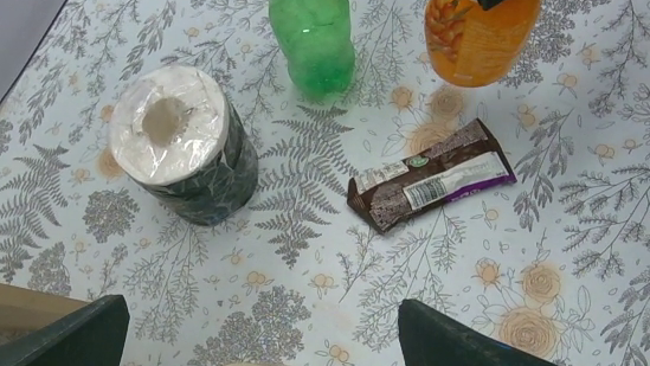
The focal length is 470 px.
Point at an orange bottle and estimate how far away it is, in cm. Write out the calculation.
Location: (476, 45)
Endpoints: (427, 5), (524, 43)
Span in pixels = √((524 − 427)² + (43 − 5)²) = 104 px
Physical span ≈ 6.5 cm
Depth = focal length × physical span ÷ span in pixels = 470 × 6.5 ÷ 104 = 29.4 cm
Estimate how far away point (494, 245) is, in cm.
37.0
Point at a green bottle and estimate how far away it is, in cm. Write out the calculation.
Location: (310, 10)
Endpoints: (274, 33), (350, 25)
Span in pixels = √((350 − 274)² + (33 − 25)²) = 76 px
Physical span ≈ 5.8 cm
Depth = focal length × physical span ÷ span in pixels = 470 × 5.8 ÷ 76 = 35.9 cm
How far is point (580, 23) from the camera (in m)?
0.396
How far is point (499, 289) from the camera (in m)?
0.362
